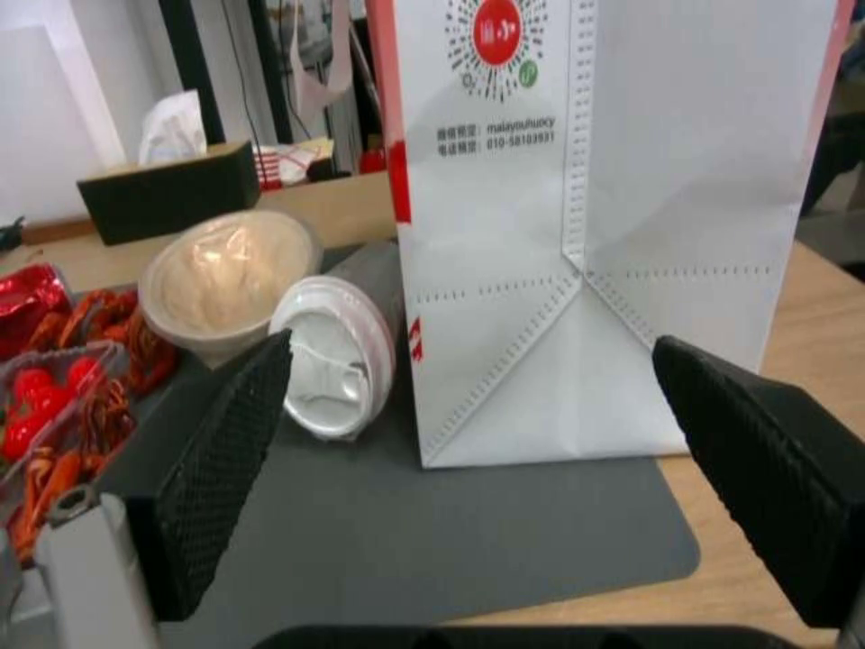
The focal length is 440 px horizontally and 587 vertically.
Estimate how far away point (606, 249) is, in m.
0.229
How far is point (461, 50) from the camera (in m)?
0.195
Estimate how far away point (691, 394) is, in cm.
10.3
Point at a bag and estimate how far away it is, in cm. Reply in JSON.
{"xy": [596, 224], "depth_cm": 22.5}
